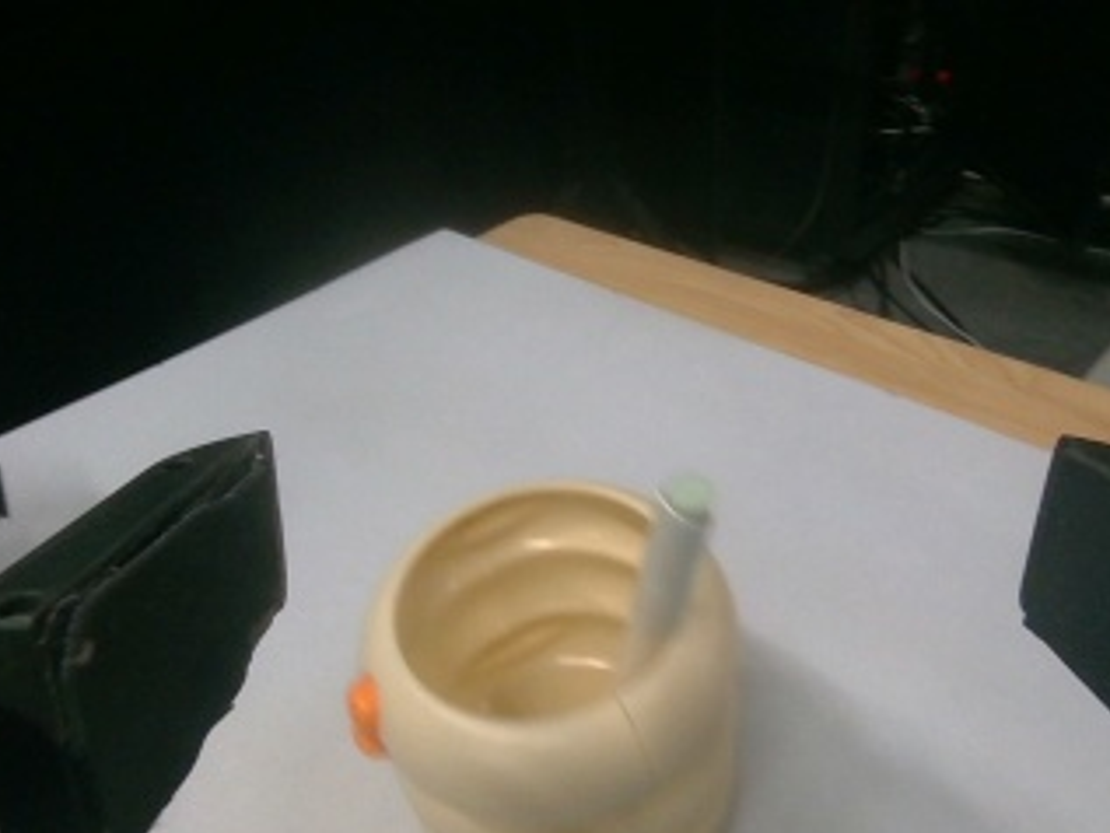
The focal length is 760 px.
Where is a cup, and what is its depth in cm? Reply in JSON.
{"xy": [540, 743], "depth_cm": 17.1}
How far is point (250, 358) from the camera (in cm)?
51.4
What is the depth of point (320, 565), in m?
0.356
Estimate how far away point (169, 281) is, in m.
1.004
